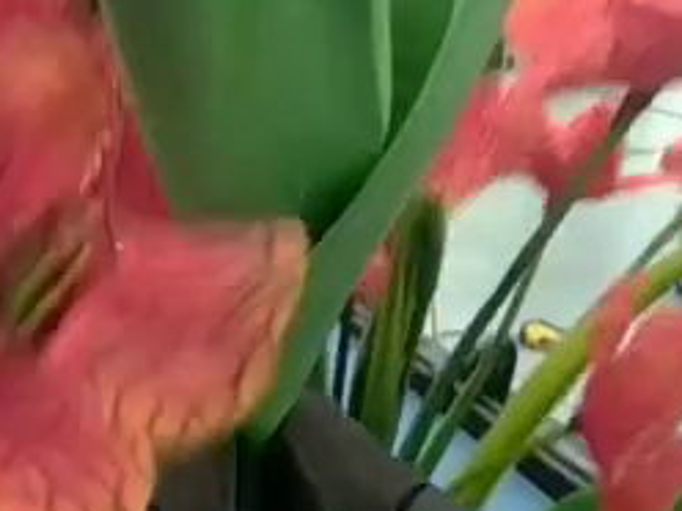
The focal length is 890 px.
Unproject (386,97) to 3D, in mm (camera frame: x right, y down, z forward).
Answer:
(4, -15, 88)

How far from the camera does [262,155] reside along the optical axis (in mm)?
83

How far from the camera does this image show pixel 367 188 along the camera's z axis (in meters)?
0.088

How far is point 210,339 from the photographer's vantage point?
0.081m

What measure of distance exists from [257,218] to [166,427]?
21 millimetres

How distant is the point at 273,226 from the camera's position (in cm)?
8.5

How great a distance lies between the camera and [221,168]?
0.083 m

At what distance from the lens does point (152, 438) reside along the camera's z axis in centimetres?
7.7

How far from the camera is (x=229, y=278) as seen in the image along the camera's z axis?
82mm

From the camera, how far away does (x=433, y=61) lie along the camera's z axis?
0.299 ft

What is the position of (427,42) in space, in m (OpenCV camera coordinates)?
(0.008, -0.021, 0.092)

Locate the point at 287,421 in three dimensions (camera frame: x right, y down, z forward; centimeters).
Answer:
(-0.6, 1.6, 8.7)

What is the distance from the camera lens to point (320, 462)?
0.260 feet
